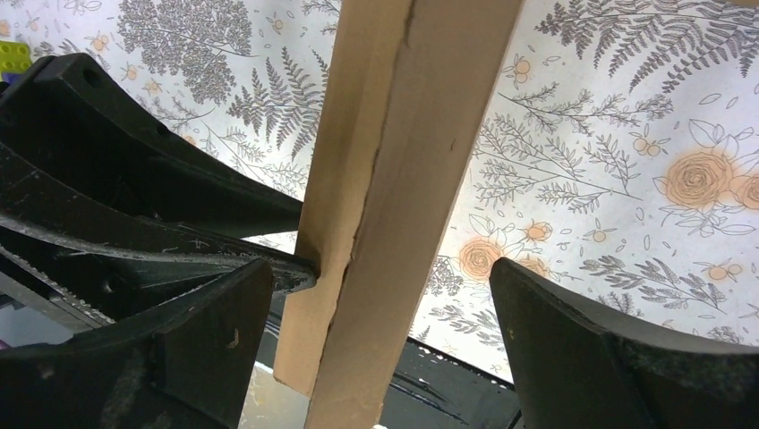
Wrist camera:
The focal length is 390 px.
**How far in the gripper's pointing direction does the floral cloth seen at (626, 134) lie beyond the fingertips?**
152 mm.

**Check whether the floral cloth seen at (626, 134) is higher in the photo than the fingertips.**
Yes.

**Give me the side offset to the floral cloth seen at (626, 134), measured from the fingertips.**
Right 184 mm.

